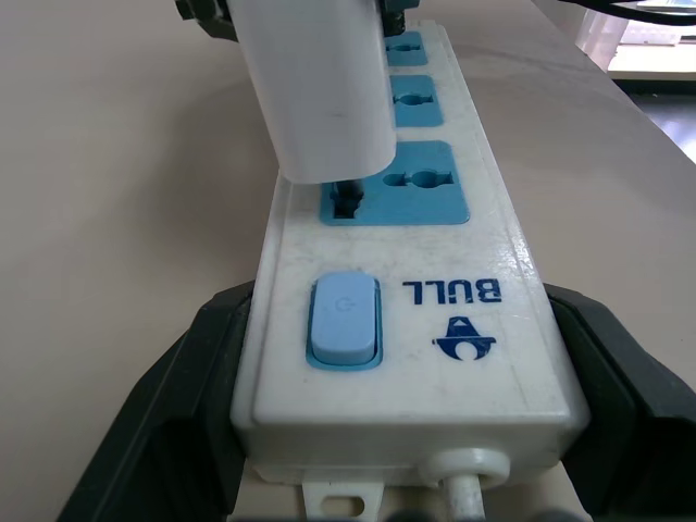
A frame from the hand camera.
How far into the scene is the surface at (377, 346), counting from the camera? 73 millimetres.
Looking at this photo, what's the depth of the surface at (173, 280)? 120 millimetres.
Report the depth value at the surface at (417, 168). 107 millimetres.
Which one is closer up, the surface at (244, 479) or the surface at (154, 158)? The surface at (244, 479).
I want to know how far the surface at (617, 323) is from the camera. 74 millimetres.
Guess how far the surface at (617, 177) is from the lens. 164 millimetres.
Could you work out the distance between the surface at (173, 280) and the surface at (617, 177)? 163 millimetres.
